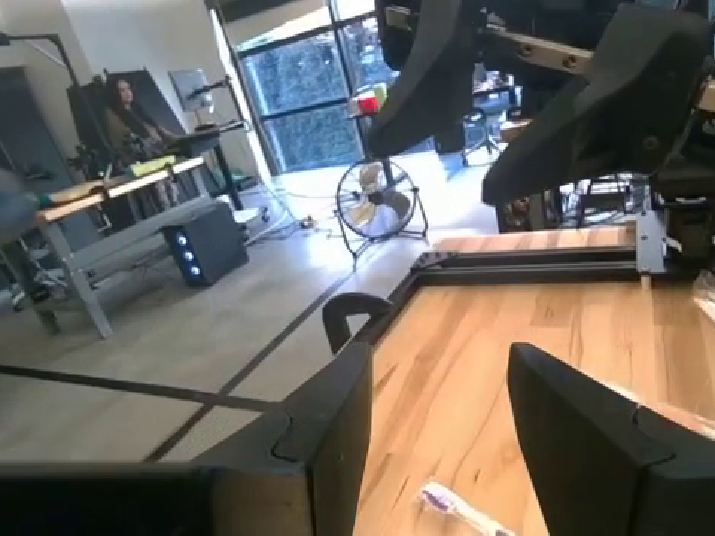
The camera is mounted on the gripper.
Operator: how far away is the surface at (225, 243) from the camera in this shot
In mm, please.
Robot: 3922 mm
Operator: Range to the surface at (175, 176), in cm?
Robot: 406.5 cm
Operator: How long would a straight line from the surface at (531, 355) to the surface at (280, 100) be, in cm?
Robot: 553.3 cm
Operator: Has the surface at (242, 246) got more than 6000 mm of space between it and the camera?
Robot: No
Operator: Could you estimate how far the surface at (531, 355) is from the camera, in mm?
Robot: 95 mm
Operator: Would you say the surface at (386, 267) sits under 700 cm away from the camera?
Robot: Yes
